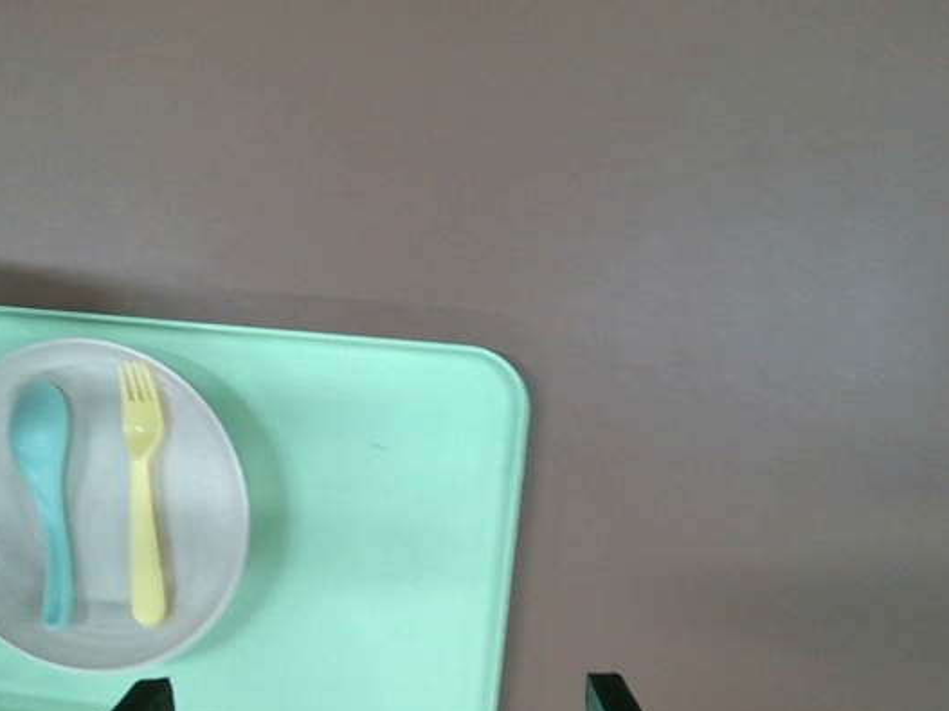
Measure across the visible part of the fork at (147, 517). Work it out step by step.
True size: about 15.8 cm
Edges: (140, 361), (153, 626)
Size in the image = sqrt((153 - 140)^2 + (626 - 361)^2) = 265 px
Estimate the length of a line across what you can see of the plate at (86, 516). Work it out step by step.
True size: about 19.4 cm
Edges: (86, 339), (86, 668)
Size in the image = 668 - 339 = 329 px
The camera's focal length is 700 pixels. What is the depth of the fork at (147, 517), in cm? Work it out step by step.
Depth = focal length * true size / size in the image = 700 * 15.8 / 265 = 41.7 cm
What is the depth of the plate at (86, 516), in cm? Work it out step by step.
Depth = focal length * true size / size in the image = 700 * 19.4 / 329 = 41.3 cm
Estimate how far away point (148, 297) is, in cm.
40.7
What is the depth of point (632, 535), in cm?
39.6
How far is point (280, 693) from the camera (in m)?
0.42
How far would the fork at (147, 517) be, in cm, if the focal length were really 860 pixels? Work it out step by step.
Depth = focal length * true size / size in the image = 860 * 15.8 / 265 = 51.3 cm
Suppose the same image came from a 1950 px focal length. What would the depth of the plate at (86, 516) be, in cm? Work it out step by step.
Depth = focal length * true size / size in the image = 1950 * 19.4 / 329 = 115.0 cm
